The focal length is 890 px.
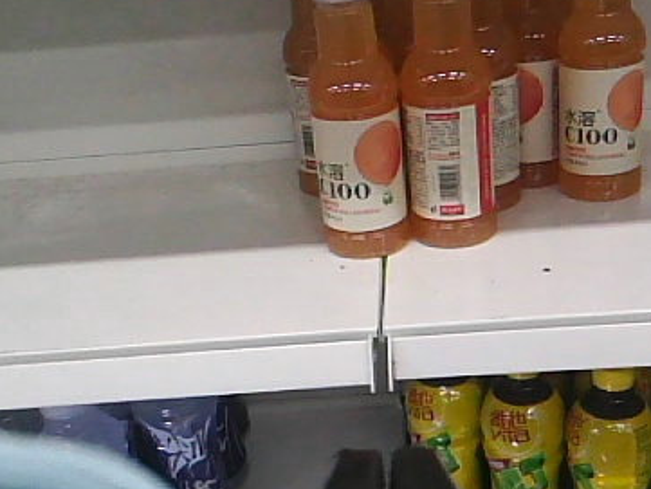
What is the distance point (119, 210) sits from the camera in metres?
0.79

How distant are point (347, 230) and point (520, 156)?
0.523ft

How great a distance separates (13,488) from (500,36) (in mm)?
500

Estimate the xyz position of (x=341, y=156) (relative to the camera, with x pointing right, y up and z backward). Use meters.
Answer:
(0.011, 0.061, -0.616)

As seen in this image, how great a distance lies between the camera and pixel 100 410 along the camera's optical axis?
2.352 feet

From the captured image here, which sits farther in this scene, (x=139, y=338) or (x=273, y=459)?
(x=273, y=459)

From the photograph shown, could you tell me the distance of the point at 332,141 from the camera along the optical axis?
0.61m

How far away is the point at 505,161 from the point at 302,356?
0.774 ft

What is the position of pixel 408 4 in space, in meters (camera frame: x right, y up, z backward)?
(0.057, 0.164, -0.619)

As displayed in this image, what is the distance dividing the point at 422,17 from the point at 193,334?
0.841 ft

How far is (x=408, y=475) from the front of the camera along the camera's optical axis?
105mm

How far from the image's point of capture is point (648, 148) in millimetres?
777

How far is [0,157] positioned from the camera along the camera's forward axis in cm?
89.7

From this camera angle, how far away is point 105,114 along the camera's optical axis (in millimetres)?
871

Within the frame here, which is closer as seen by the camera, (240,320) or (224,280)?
(240,320)

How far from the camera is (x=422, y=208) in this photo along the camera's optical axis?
2.105 feet

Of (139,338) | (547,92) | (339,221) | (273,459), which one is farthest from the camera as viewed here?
(273,459)

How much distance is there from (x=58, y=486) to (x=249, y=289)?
40.5cm

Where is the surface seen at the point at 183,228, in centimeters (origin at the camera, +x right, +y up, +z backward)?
(-11.6, 1.3, -74.0)

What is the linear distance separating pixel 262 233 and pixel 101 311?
14.7 centimetres

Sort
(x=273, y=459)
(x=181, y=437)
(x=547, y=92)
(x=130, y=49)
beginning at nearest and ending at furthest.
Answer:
(x=547, y=92) → (x=181, y=437) → (x=130, y=49) → (x=273, y=459)

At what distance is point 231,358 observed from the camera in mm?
559

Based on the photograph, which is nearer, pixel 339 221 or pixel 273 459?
pixel 339 221
